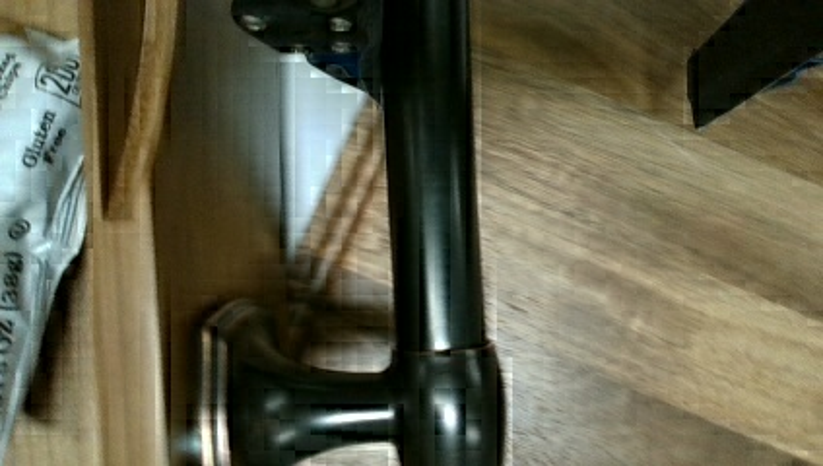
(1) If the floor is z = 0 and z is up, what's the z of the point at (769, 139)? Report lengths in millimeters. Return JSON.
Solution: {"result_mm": 0}
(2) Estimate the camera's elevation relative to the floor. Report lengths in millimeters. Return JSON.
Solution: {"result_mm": 202}
